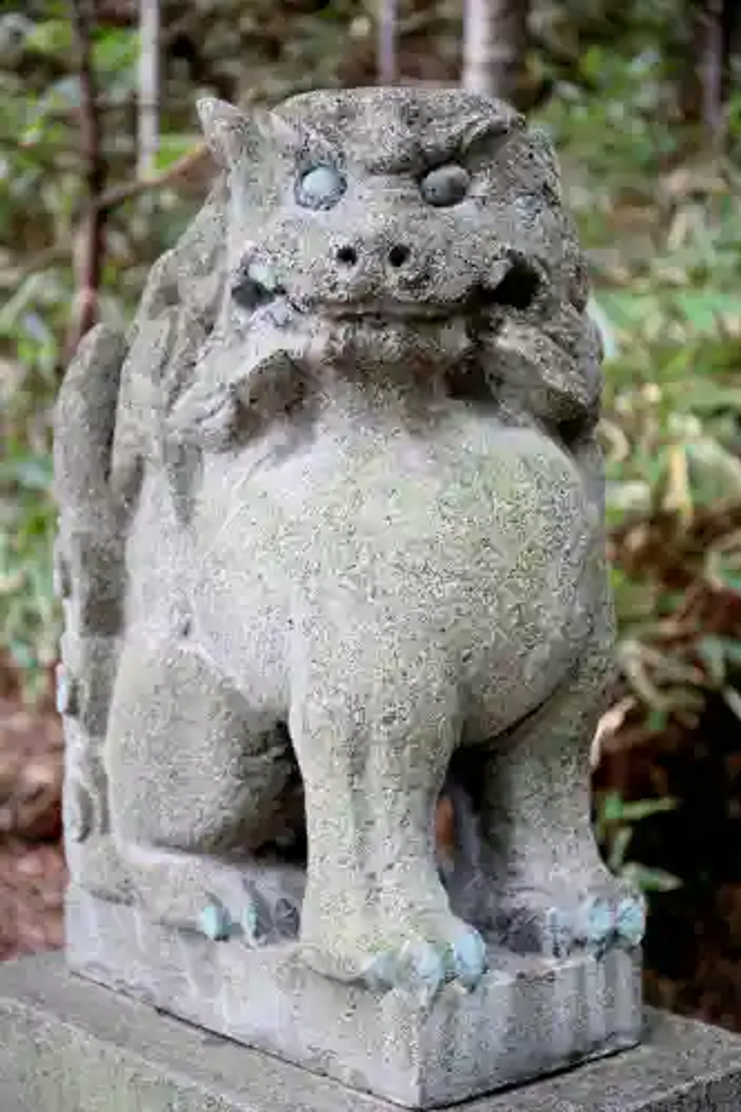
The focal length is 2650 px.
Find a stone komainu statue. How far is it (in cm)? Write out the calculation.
Position in the image: (343, 550)
Opposite edges: (337, 977), (357, 96)
Size in the image = sqrt((357 - 337)**2 + (977 - 96)**2) = 881 px
Actual size ~ 72.0 cm
Depth = focal length * actual size / size in the image = 2650 * 72.0 / 881 = 216.6 cm
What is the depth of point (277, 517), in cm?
215.1
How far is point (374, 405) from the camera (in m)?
2.153
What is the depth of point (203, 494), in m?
2.257
